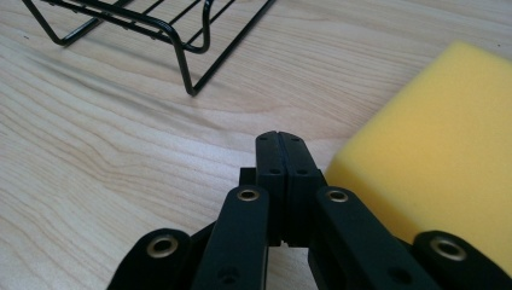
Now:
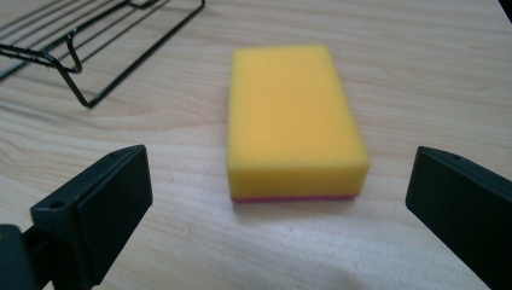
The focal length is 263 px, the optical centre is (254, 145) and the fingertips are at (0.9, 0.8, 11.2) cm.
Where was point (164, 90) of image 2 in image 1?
[285, 79]
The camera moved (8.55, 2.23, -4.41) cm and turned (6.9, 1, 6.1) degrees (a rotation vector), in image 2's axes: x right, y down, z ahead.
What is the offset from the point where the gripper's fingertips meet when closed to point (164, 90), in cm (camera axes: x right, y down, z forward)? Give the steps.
Match in image 1: (285, 79)
Lens distortion: small
Corrected for the turn = (285, 79) rotated by (-6.9, -1, -6.1) degrees = (274, 109)
Disparity in x = 274 - 164 = 110 px
Pixels from centre = 274 - 254 = 20 px
Depth = (focal length * move right - pixels from centre * move ahead) / disparity = (263 * 8.55 - 20 * (-4.41)) / 110 = (2248.65 - (-88.2)) / 110 = 2336.85 / 110 = 21.2 cm
Right of the camera = (x - centre x) * depth / focal length = (164 - 254) * 21.2 / 263 = -7.3 cm
Down from the camera = (y - centre y) * depth / focal length = (90 - 145) * 21.2 / 263 = -4.4 cm
Offset = (right, down, depth) - fingertips = (-7.3, -4.4, 21.2) - (0.9, 0.8, 11.2) = (-8.2, -5.2, 10.0) cm
Would the fingertips close on that exact spot? no
